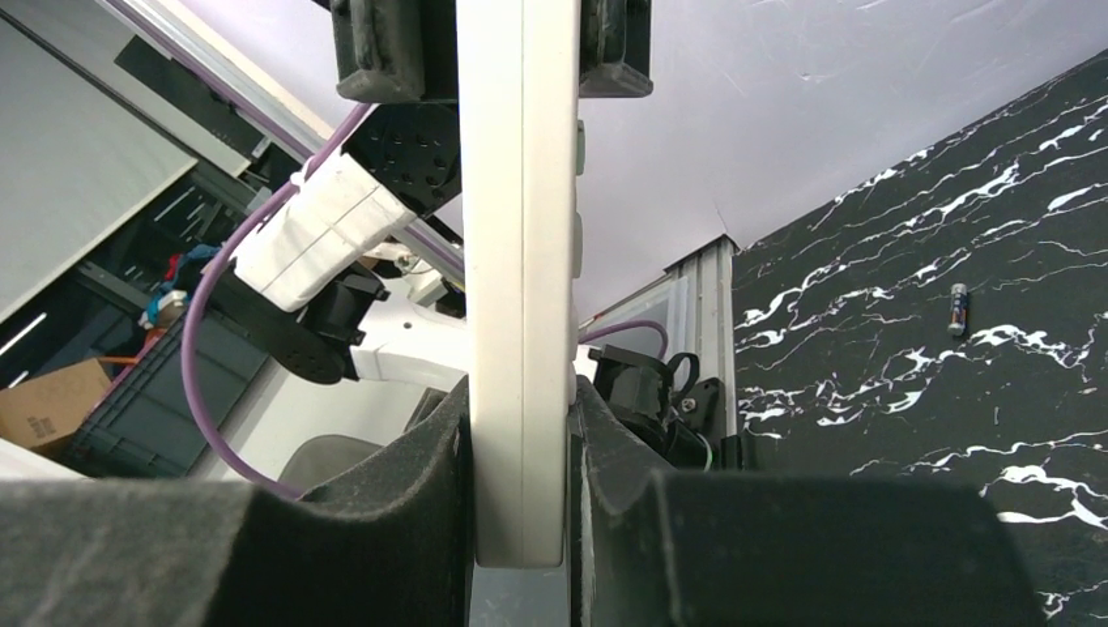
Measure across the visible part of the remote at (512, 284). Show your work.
True span ≈ 1.9 cm
Edges: (467, 284), (571, 284)
Span in pixels = 571 - 467 = 104 px
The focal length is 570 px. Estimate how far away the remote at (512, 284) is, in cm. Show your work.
Distance from the camera = focal length * true span / span in pixels = 570 * 1.9 / 104 = 10.4 cm
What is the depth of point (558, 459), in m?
0.109
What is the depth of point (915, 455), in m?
0.386
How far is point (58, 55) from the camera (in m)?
2.808
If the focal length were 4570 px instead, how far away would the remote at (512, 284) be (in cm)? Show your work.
Distance from the camera = focal length * true span / span in pixels = 4570 * 1.9 / 104 = 83.5 cm
